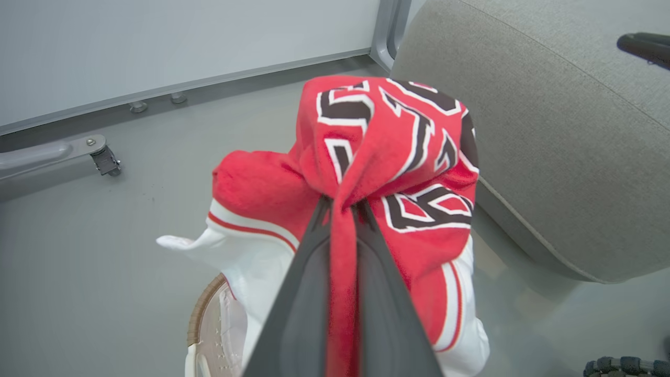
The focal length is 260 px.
Operator: From the surface at [96, 362], how far is the red cloth at [387, 136] (cm)? No need to be exact. Tell me briefly.
Robot: Approximately 52 centimeters.
Operator: Between the surface at [487, 189] and the surface at [402, 21], how far is it (cm)? No need to be exact. Tell me briefly.
Robot: That's roughly 58 centimeters.
Operator: Tell me the distance from the viewpoint to the red cloth at [387, 136]. (in cm) No need to be exact. Tell me briefly.
Robot: Estimated at 10 centimeters.
Operator: How much distance separates the camera from the surface at [103, 289] (cm)? No need to be exact. Tell me briefly.
Robot: That's 40 centimeters.
Operator: Camera distance of the surface at [507, 244] (cm)? No need to be exact. Tell me briefly.
Robot: Approximately 53 centimeters.
Operator: What's the range from the camera to the surface at [487, 189] (cm)? No need to be exact. Tell me briefly.
Robot: 46 centimeters.
Operator: I want to know how far the surface at [96, 362] is from the camera. (in cm) No need to be exact. Tell me briefly.
Robot: Somewhere near 34 centimeters.
